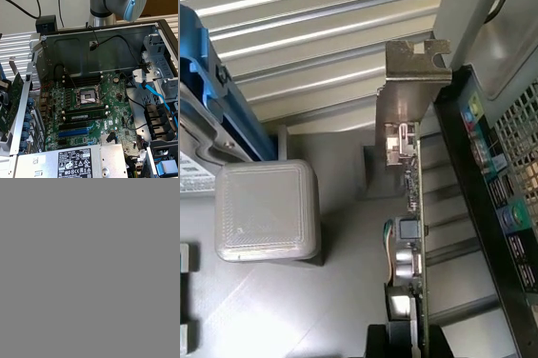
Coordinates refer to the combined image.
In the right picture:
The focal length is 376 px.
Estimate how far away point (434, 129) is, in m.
0.266
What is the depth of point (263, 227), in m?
0.105
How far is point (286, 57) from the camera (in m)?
0.276
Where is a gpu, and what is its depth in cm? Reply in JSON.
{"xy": [411, 248], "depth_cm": 13.8}
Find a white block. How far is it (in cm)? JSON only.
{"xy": [268, 210], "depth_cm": 10.6}
